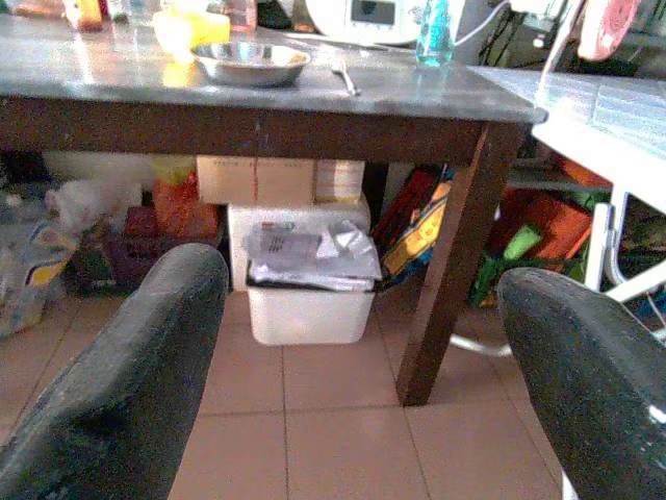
Q1. Check: the spot at (195, 273) nearer than 4.8cm to camera? Answer yes or no.
A1. No.

Q2. Camera-to-spot at (301, 456) range? Answer in a sentence.
A2. The spot at (301, 456) is at a depth of 86.9cm.

Q3. What's the distance to the spot at (276, 207) from the camera position? Answer in a sentence.
A3. The spot at (276, 207) appears at a camera distance of 109.5cm.

Q4. From where this photo was taken, how far away is the spot at (410, 151)? Answer in a sentence.
A4. The spot at (410, 151) has a depth from the camera of 60.4cm.

Q5. What's the straight distance from the spot at (276, 207) over to the spot at (301, 456)? Answer in a sentence.
A5. Going straight from the spot at (276, 207) to the spot at (301, 456) covers 58.8cm.

